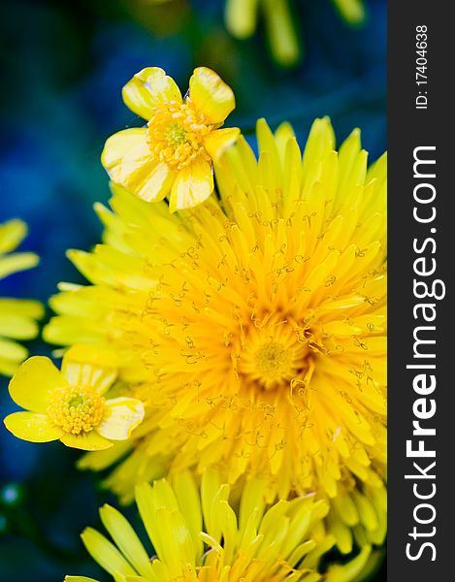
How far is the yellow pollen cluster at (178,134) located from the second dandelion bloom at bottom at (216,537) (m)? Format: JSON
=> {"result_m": 0.046}
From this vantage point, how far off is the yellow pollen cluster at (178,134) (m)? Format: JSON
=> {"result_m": 0.135}
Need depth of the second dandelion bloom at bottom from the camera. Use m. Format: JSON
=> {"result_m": 0.139}
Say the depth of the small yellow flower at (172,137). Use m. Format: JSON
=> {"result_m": 0.136}
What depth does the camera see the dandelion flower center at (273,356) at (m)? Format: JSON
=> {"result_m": 0.140}
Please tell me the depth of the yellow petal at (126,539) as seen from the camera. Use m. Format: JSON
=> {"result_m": 0.142}
